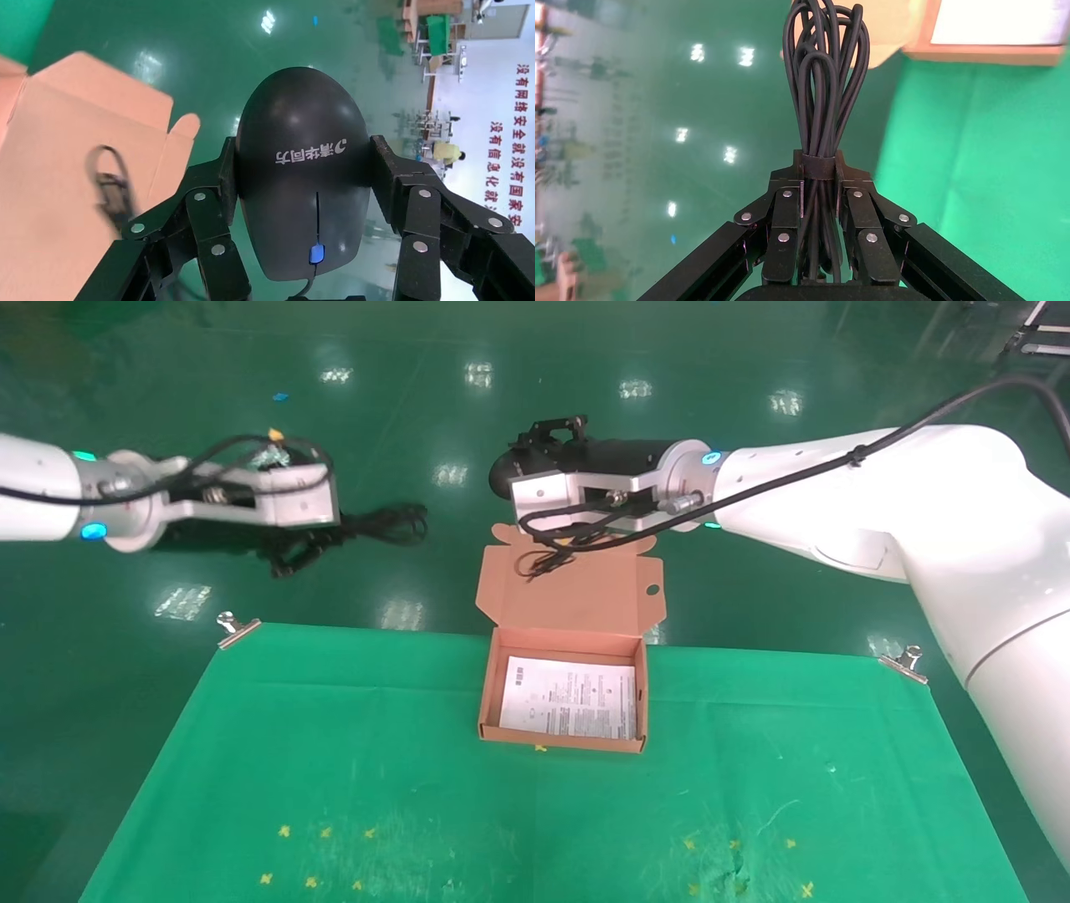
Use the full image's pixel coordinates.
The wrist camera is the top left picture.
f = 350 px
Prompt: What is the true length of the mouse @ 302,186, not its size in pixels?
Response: 9.0 cm

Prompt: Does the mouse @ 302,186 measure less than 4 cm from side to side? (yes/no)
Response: No

